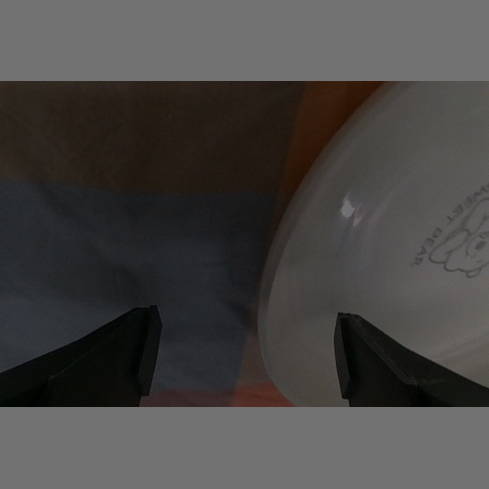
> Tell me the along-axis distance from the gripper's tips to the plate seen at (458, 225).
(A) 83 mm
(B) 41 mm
(B) 41 mm
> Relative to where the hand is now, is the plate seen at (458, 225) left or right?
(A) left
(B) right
(B) right
